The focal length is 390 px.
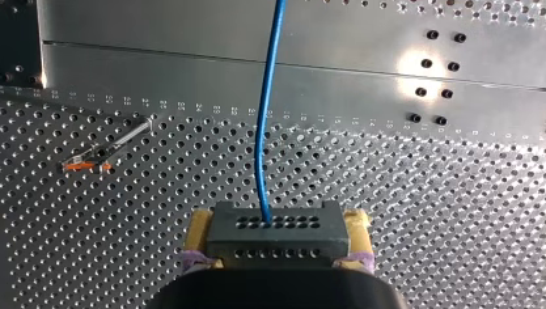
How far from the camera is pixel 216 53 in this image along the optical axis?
43.1 centimetres

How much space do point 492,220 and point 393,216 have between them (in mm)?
125

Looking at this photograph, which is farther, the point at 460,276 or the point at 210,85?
the point at 460,276

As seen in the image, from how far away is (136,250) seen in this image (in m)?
0.50

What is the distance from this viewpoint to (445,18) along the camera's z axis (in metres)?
0.42

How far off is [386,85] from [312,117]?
89 mm

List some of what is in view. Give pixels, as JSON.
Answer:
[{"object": "thin blue cable", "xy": [263, 130]}]

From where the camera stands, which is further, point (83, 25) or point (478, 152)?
point (478, 152)

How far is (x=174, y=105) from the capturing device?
446 millimetres

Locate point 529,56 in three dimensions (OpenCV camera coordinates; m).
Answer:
(0.282, -0.107, 0.437)

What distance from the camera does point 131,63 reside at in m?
0.43

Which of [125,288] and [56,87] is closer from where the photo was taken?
[56,87]

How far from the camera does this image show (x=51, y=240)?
1.621 ft

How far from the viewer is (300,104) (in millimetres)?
448

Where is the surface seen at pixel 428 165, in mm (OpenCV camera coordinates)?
(186, 13, 471)

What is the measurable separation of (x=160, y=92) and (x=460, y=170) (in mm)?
362

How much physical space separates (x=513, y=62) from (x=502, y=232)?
0.21 meters

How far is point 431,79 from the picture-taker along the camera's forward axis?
0.44 meters
